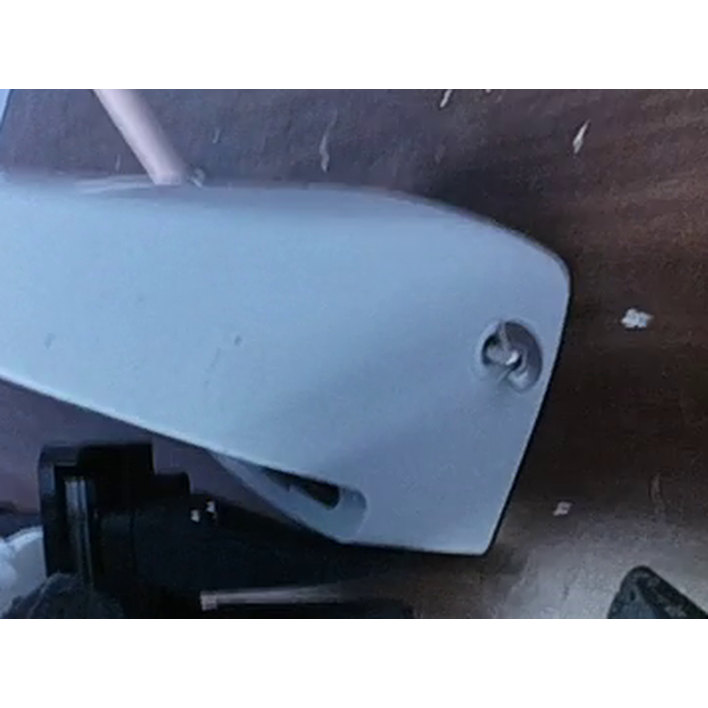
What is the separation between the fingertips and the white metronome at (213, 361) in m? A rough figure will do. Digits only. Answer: 0.07
